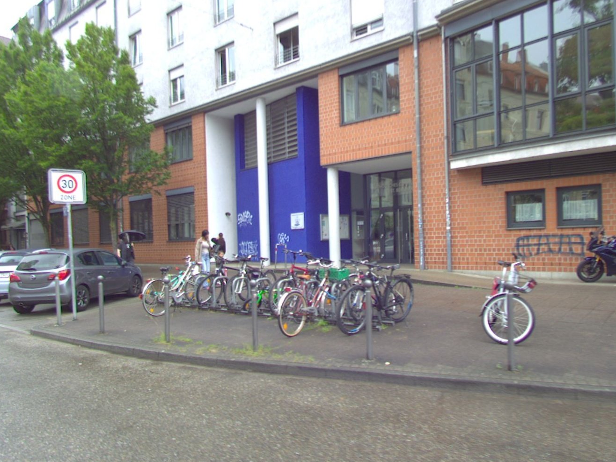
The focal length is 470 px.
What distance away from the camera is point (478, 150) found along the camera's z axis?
12.9 metres

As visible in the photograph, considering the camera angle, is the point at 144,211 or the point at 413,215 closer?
the point at 413,215

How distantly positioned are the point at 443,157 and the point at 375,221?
5.72 meters

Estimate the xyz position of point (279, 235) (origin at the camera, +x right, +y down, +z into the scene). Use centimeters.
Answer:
(-120, 19, 1934)

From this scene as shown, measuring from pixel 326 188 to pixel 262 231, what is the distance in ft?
10.3

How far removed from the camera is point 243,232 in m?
21.5

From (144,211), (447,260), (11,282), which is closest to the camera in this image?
(11,282)

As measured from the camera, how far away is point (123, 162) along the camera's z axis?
21.2 meters

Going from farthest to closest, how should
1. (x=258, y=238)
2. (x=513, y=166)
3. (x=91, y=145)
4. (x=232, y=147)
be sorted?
1. (x=232, y=147)
2. (x=258, y=238)
3. (x=91, y=145)
4. (x=513, y=166)

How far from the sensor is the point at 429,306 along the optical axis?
27.3ft

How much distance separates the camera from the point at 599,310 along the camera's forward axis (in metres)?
7.59

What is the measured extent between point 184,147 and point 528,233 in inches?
655

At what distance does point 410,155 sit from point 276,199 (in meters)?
6.15

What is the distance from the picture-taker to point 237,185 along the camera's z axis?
2178 cm

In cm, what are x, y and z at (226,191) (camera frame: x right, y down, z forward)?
(-392, -184, 2232)

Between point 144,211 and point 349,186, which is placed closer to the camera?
point 349,186

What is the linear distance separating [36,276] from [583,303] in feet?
36.4

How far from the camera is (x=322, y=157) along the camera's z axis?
16962mm

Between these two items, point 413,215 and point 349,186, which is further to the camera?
point 349,186

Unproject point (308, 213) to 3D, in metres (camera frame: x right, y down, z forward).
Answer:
(-0.01, -0.64, 18.10)

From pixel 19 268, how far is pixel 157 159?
939 centimetres

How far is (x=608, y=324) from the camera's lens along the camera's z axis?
258 inches

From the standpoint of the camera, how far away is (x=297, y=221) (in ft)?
60.2
